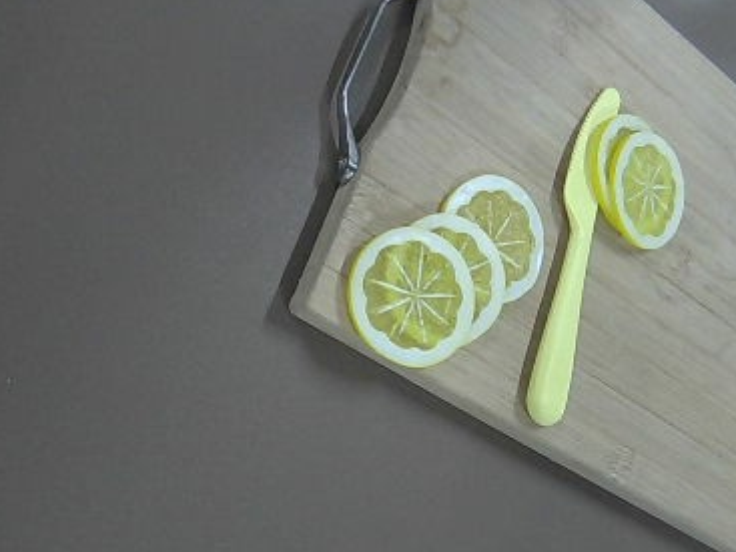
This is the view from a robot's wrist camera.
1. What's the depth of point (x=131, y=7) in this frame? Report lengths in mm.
around 364 mm
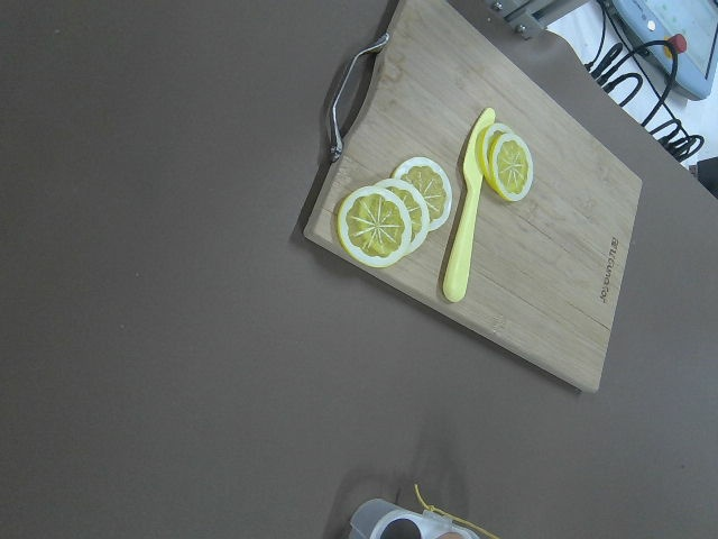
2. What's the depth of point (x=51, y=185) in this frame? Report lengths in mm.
around 291 mm
